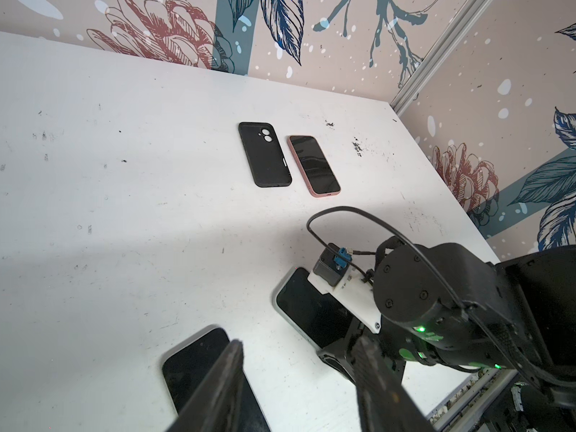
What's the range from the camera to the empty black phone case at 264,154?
I'd estimate 47.4 centimetres.

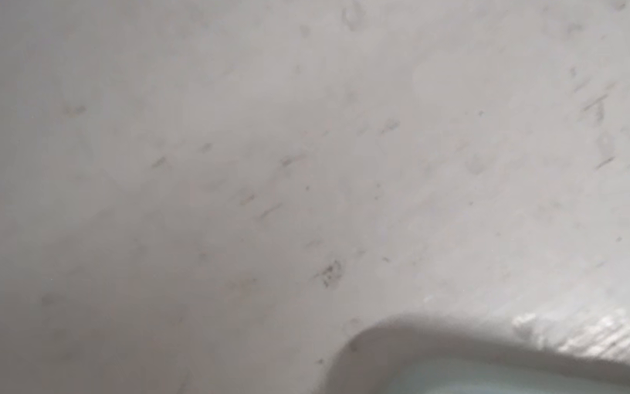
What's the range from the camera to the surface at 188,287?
I'd estimate 8.4 centimetres.

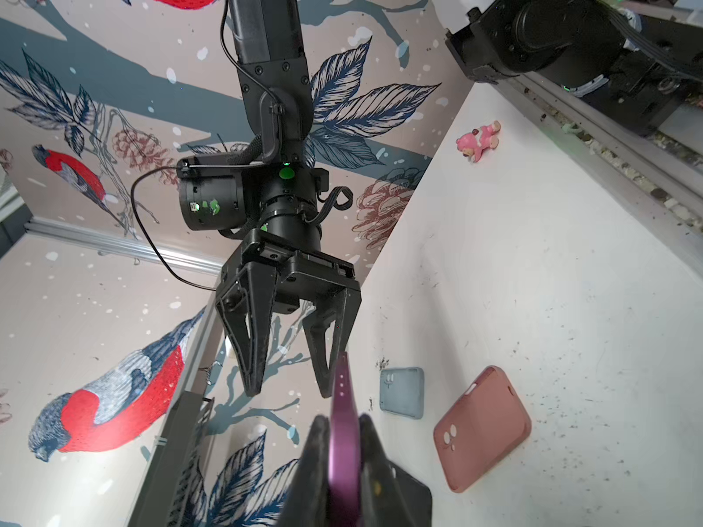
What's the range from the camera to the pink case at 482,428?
I'd estimate 36.1 centimetres.

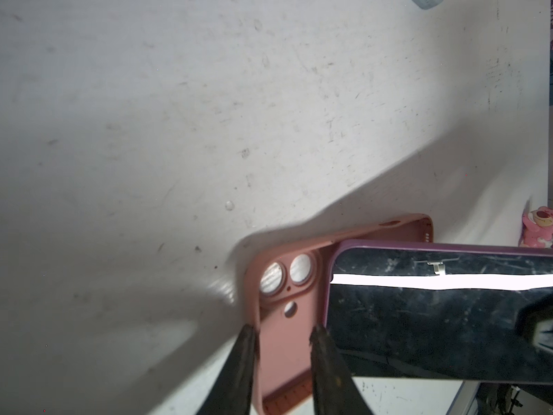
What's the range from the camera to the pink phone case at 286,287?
I'd estimate 11.2 centimetres.

